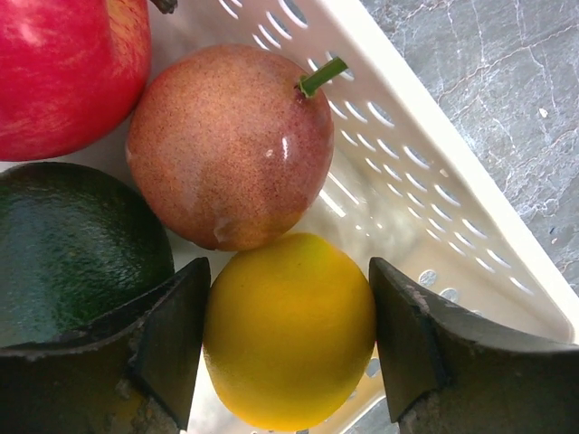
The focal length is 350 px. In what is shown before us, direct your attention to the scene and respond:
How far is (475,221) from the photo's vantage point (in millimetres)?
93

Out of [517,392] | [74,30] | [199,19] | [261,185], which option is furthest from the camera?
[199,19]

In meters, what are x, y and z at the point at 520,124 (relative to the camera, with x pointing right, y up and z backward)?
(0.108, 0.044, -0.168)

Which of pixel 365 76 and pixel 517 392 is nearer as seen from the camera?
pixel 517 392

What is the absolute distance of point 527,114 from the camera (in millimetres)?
167

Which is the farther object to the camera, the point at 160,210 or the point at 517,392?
the point at 160,210

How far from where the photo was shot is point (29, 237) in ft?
0.30

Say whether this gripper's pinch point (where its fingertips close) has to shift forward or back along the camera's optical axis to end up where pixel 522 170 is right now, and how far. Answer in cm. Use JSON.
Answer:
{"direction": "forward", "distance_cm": 2.8}

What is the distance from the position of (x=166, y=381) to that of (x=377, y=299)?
6.6cm

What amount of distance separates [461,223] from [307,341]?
56 millimetres

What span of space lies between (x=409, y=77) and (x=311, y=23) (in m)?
0.02

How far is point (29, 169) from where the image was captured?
0.10 m

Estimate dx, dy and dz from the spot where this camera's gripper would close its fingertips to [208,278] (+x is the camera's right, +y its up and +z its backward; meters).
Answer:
(-0.028, -0.003, 0.024)

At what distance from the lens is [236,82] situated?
0.09 m

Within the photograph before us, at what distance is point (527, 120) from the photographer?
0.552 feet

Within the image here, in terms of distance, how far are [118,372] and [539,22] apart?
200 mm

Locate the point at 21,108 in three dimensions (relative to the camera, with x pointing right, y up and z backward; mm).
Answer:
(-56, 22, -71)

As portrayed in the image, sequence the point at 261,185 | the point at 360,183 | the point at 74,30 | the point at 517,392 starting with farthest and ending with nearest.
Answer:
the point at 360,183 → the point at 261,185 → the point at 74,30 → the point at 517,392

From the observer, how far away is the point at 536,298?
104mm

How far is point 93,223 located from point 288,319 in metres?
0.06

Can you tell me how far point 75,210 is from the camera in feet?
0.32

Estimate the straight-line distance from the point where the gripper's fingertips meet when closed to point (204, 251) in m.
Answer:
0.04

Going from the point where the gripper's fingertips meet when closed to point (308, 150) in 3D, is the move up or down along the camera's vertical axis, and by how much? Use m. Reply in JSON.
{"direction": "up", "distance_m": 0.036}

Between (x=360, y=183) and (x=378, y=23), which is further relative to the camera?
(x=360, y=183)

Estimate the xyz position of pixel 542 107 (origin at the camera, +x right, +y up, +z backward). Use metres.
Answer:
(0.118, 0.052, -0.167)

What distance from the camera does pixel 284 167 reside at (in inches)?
3.57

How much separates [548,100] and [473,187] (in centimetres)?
13.1
